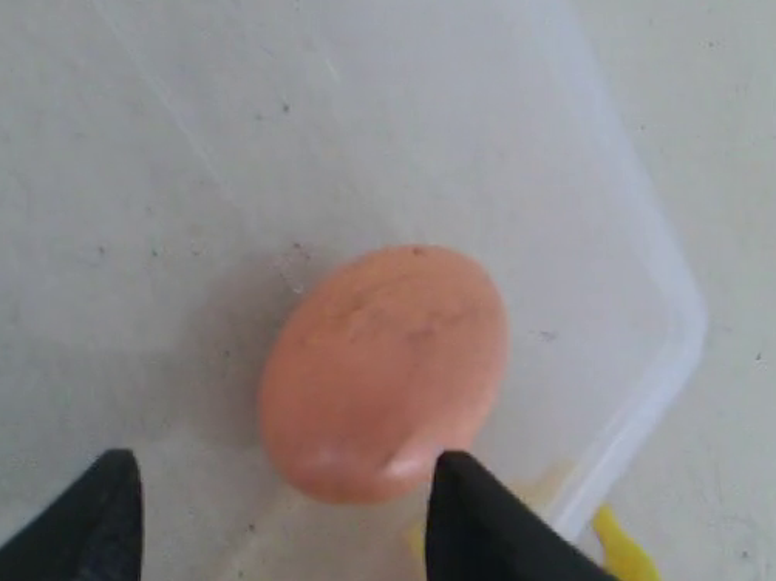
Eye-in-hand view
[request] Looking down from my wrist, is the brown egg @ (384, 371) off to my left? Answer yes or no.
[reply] No.
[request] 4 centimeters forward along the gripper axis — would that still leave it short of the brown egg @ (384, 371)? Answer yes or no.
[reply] No.
